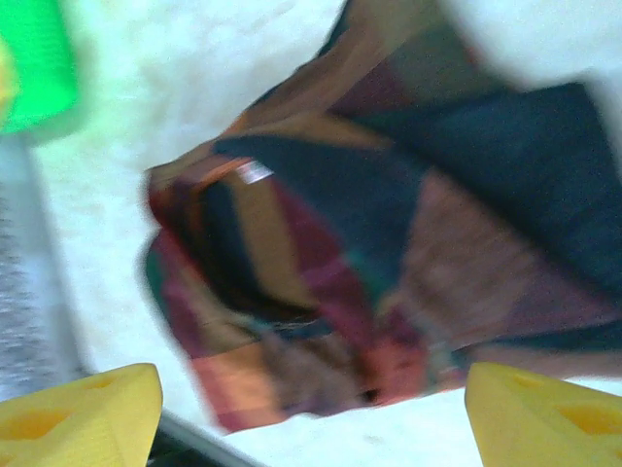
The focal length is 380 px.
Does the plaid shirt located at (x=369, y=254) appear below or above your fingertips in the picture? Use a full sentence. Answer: In the picture, the plaid shirt located at (x=369, y=254) is above the fingertips.
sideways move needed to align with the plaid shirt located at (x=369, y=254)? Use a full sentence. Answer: The left-right offset of the plaid shirt located at (x=369, y=254) with respect to the end effector is 0.025 m right.
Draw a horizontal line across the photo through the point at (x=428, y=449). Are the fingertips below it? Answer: No.
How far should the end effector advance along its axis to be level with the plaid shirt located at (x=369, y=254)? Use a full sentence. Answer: Looking down the gripper's axis, the fingertips are behind the plaid shirt located at (x=369, y=254) by 0.076 m.
